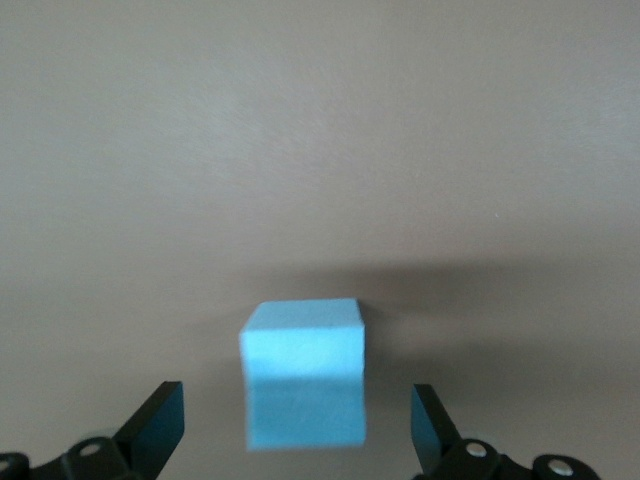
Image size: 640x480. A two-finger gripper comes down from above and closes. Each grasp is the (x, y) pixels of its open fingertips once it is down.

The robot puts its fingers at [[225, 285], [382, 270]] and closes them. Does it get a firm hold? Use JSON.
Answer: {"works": false, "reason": "slips"}

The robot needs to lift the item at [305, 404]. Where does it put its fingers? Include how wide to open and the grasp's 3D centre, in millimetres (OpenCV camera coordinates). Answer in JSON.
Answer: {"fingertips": [[235, 363], [379, 360]], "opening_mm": 76, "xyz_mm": [-8, 62, 204]}

